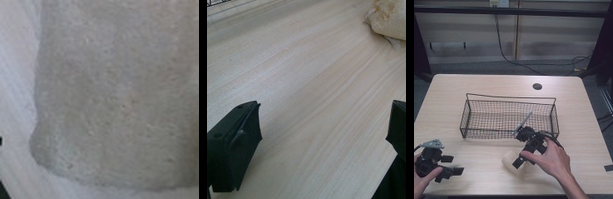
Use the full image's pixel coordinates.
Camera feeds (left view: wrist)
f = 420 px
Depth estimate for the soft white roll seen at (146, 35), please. The z-distance from the camera to the soft white roll seen at (146, 35) is 100 mm.
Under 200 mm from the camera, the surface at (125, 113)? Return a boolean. true
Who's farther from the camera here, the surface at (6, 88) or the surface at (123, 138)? Of the surface at (6, 88) and the surface at (123, 138), the one with the larger depth is the surface at (6, 88).
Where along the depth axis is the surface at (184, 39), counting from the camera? The picture puts the surface at (184, 39) at a depth of 101 mm.
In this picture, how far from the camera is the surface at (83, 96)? The z-distance from the camera to the surface at (83, 96) is 105 mm.
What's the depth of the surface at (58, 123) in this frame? From where the picture was taken, the surface at (58, 123) is about 109 mm away.
